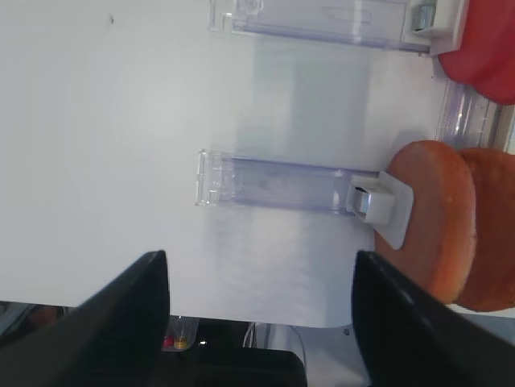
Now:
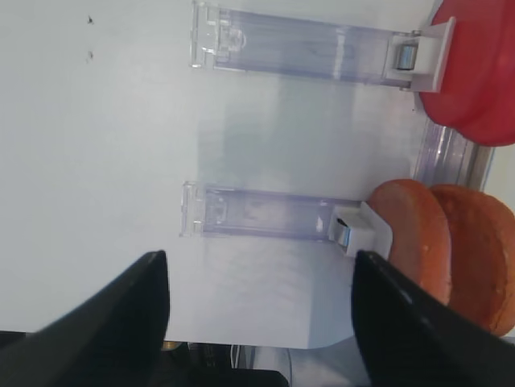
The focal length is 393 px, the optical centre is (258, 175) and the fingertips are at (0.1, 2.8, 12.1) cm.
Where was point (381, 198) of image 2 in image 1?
[401, 162]
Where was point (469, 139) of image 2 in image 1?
[490, 98]
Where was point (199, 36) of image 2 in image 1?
[217, 1]
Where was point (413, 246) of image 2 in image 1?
[436, 200]
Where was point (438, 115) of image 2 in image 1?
[458, 74]
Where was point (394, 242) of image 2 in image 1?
[416, 201]
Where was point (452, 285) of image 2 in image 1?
[477, 239]
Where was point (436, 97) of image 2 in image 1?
[456, 56]
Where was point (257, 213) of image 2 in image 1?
[273, 183]
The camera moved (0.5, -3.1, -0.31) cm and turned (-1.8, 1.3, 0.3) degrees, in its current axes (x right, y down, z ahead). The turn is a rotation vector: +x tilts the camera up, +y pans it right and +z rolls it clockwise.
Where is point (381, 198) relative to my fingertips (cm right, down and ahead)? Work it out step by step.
Same point in image 1: (401, 162)
Lens distortion: small
Corrected for the turn = (401, 162) rotated by (1.8, -1.3, -0.3) degrees = (391, 149)
Parallax in y = 149 - 198 = -49 px
Pixels from centre = 149 - 175 = -26 px
Depth = (focal length * move down - pixels from centre * move ahead) / parallax = (393 * (-3.1) - (-26) * (-0.31)) / (-49) = (-1218.3 - 8.06) / (-49) = -1226.36 / (-49) = 25.0 cm
Right of the camera = (x - centre x) * depth / focal length = (381 - 258) * 25.0 / 393 = 7.8 cm
Down from the camera = (y - centre y) * depth / focal length = (198 - 175) * 25.0 / 393 = 1.5 cm
Offset = (right, down, depth) - fingertips = (7.8, 1.5, 25.0) - (0.1, 2.8, 12.1) = (7.7, -1.3, 12.9) cm
Would closing now pinch that exact spot? no
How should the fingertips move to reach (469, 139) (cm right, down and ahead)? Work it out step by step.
Same point in image 1: (490, 98)
Lens distortion: small
Corrected for the turn = (490, 98) rotated by (1.8, -1.3, -0.3) degrees = (479, 85)
Parallax in y = 85 - 139 = -54 px
Pixels from centre = 85 - 175 = -90 px
Depth = (focal length * move down - pixels from centre * move ahead) / parallax = (393 * (-3.1) - (-90) * (-0.31)) / (-54) = (-1218.3 - 27.9) / (-54) = -1246.2 / (-54) = 23.1 cm
Right of the camera = (x - centre x) * depth / focal length = (469 - 258) * 23.1 / 393 = 12.4 cm
Down from the camera = (y - centre y) * depth / focal length = (139 - 175) * 23.1 / 393 = -2.1 cm
Offset = (right, down, depth) - fingertips = (12.4, -2.1, 23.1) - (0.1, 2.8, 12.1) = (12.3, -4.9, 11.0) cm
Would closing now pinch that exact spot? no
